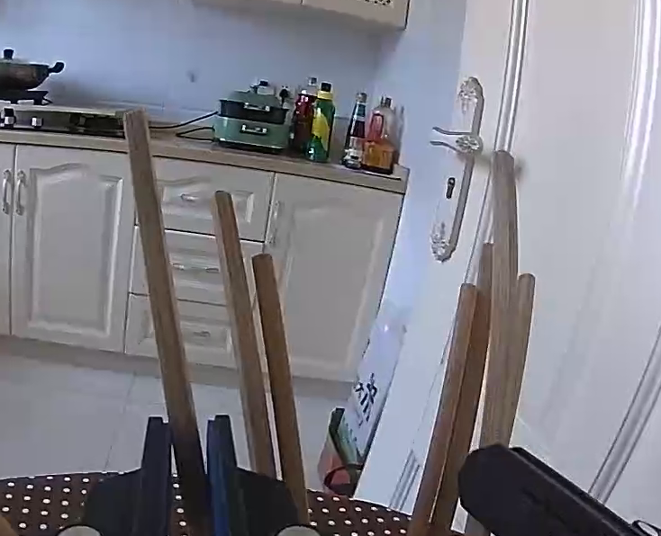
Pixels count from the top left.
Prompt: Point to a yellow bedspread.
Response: The camera can't see the yellow bedspread from here.

Prompt: Could you estimate how far the spot at (195, 100) is from the camera? Answer in m.
Response: 1.96 m

Prompt: dist the chopstick @ (161, 299) to the spot at (96, 431)? Answer in m.
Response: 1.46 m

Prompt: Distance to the spot at (82, 360) exceeds distance to the spot at (649, 448) by how much? Answer in m.
Response: 1.28 m

